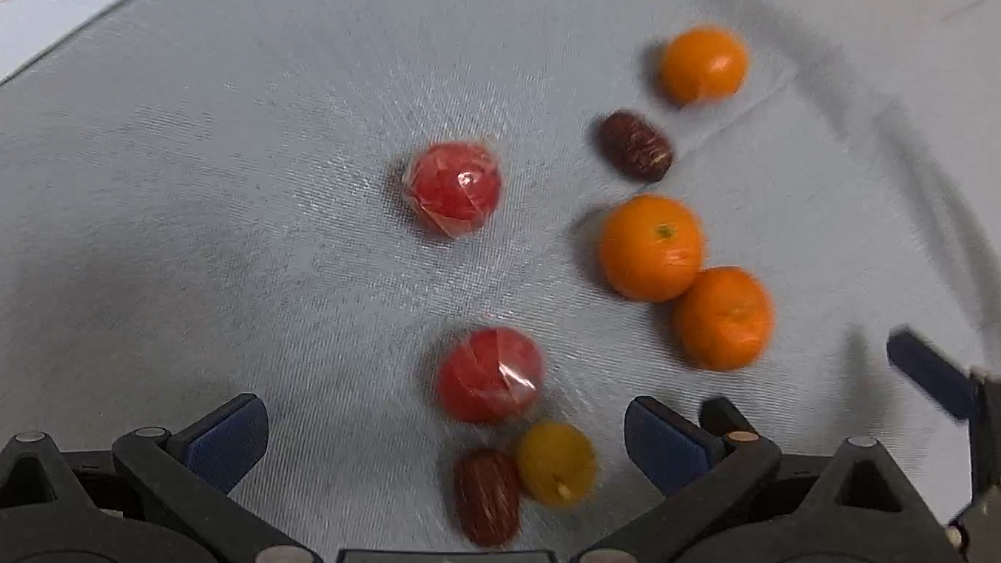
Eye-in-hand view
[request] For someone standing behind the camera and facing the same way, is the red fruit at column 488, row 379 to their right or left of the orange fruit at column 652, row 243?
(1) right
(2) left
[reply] (2)
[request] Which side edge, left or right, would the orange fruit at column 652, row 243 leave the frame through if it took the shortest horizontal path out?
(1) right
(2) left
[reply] (1)
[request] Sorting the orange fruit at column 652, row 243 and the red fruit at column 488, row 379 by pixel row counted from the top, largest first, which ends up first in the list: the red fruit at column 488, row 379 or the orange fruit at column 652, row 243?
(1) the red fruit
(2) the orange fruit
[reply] (1)
